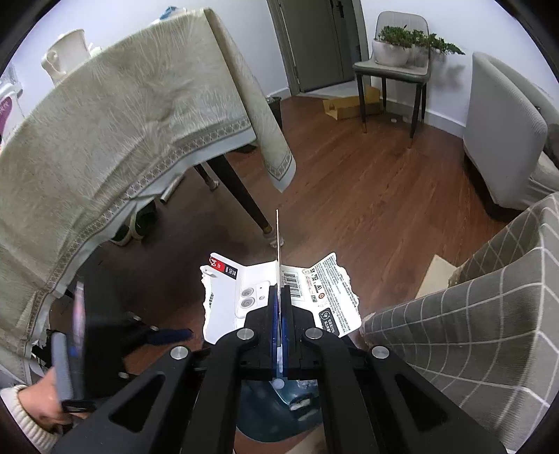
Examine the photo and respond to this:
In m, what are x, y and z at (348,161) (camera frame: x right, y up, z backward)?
(0.341, 0.364, -0.973)

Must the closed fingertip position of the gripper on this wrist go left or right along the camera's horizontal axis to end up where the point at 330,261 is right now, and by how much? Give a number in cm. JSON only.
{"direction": "right", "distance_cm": 3.6}

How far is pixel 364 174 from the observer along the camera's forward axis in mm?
897

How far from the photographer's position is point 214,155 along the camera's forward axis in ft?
1.17

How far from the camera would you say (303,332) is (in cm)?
8.1

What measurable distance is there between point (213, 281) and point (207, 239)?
0.77 metres

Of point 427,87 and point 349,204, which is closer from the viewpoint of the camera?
point 349,204

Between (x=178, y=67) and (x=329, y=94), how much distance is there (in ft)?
6.37

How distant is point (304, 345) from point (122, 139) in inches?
13.91

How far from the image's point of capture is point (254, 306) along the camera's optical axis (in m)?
0.13

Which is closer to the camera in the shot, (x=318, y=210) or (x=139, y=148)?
(x=139, y=148)

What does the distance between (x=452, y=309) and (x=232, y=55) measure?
462 mm

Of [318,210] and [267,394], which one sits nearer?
[267,394]

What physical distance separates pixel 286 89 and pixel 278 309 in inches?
88.72

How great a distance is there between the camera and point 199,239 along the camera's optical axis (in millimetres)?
871

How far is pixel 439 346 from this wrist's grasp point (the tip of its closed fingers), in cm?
18.6

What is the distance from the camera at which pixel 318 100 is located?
1.64m

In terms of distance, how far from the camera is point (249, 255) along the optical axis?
2.508 feet

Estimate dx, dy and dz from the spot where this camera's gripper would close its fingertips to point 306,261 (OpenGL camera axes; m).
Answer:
(0.088, -0.049, -0.570)

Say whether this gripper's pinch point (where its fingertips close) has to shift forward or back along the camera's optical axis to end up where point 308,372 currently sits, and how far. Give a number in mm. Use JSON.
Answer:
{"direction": "back", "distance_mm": 64}

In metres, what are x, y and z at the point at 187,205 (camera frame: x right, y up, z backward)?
(-0.474, 0.155, -1.039)

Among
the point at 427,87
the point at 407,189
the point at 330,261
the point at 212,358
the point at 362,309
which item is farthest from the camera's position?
the point at 427,87

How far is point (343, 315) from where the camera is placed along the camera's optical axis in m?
0.12

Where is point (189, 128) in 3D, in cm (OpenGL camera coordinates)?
(-15.1, 18.0, -30.5)

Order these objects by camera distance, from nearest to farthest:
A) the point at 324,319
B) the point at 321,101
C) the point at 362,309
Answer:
the point at 324,319 → the point at 362,309 → the point at 321,101

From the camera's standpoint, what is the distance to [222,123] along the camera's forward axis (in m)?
0.32

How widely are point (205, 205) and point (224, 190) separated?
0.392 feet
